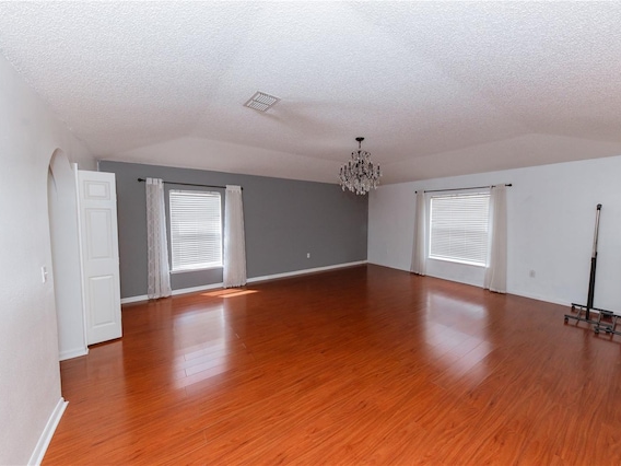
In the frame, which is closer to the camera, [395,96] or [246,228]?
[395,96]

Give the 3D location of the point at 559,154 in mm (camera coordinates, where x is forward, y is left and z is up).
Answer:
(3934, -3884, 1215)

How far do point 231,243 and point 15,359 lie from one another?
4.09 m

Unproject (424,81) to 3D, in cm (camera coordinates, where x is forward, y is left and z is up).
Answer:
(217, -96, 126)

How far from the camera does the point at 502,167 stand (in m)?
4.83

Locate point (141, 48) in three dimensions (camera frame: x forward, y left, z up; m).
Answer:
(1.61, 0.97, 1.07)

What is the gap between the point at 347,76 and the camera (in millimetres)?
2115

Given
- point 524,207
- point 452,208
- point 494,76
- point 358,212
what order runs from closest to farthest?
point 494,76, point 524,207, point 452,208, point 358,212

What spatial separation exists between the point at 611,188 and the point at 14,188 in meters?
6.52

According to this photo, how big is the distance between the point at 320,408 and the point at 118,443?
134cm

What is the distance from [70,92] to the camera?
6.68 feet

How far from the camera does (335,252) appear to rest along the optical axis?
24.6 feet

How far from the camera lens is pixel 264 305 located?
450cm

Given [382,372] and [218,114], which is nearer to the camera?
[382,372]

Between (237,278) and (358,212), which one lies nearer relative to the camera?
(237,278)

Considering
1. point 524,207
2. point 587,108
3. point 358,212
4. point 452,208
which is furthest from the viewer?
point 358,212

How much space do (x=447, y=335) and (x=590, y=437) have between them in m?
1.55

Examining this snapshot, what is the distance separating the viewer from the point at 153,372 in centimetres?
259

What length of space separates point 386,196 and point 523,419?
613 cm

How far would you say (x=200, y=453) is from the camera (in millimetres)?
1694

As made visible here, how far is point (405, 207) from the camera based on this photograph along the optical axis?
6.95 m

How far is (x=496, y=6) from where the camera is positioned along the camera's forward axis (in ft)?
4.01

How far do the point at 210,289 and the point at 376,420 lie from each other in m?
4.38
